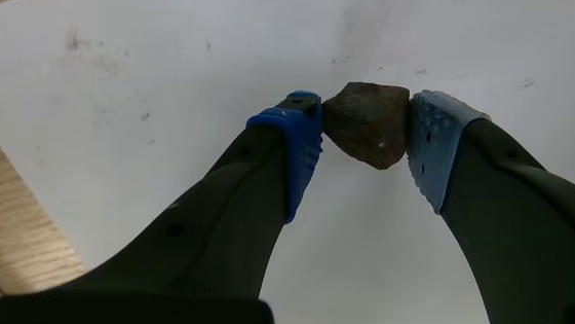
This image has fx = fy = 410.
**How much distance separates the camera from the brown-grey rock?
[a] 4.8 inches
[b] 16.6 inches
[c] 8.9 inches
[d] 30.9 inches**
[a]

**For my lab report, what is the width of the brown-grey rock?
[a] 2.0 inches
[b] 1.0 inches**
[b]

